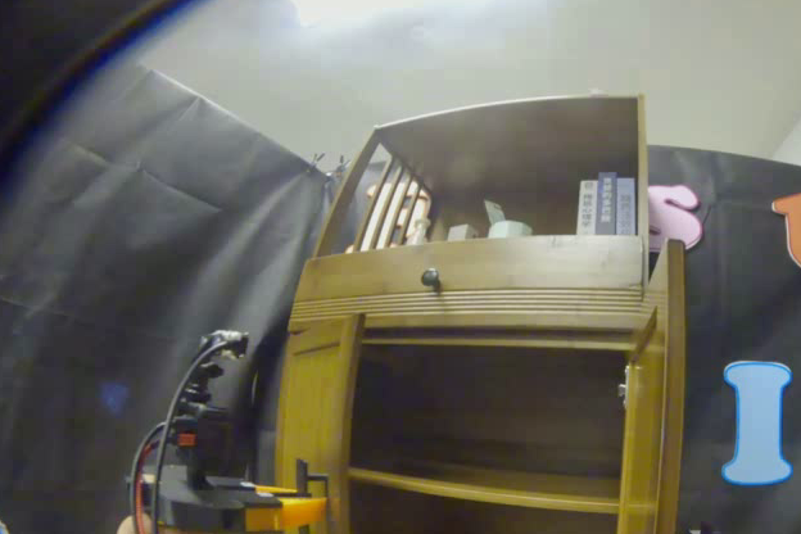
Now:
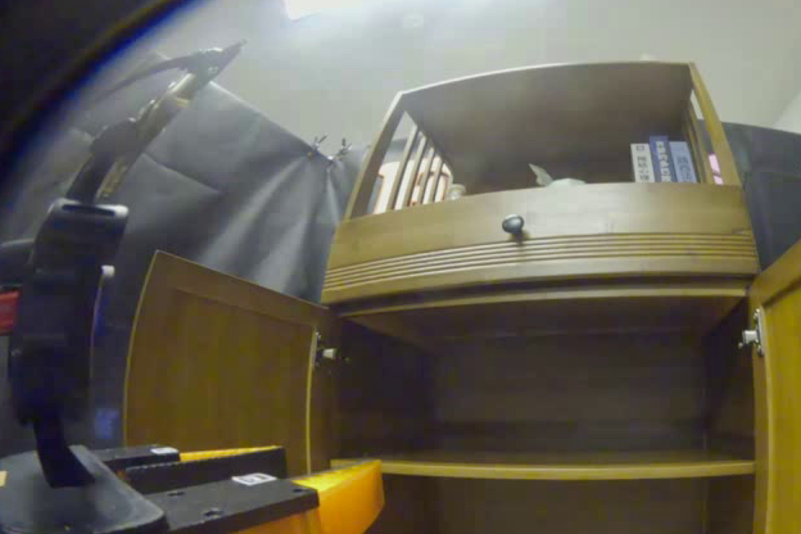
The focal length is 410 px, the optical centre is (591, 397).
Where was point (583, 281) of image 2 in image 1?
[485, 331]
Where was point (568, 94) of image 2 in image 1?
[529, 129]
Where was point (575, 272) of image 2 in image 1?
[477, 323]
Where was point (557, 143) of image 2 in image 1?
[522, 173]
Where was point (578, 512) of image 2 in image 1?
[509, 525]
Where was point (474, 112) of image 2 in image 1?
[442, 145]
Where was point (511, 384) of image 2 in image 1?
[459, 405]
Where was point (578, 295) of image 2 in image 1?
[480, 343]
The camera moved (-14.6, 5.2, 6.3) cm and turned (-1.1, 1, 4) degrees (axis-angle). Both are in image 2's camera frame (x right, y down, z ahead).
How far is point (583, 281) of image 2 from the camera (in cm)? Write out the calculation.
Match in image 1: (485, 331)
Lens distortion: too large to triangulate
Depth ~ 45.5 cm
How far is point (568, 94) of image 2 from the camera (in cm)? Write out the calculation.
Match in image 1: (529, 129)
Lens distortion: too large to triangulate
Depth ~ 64.1 cm
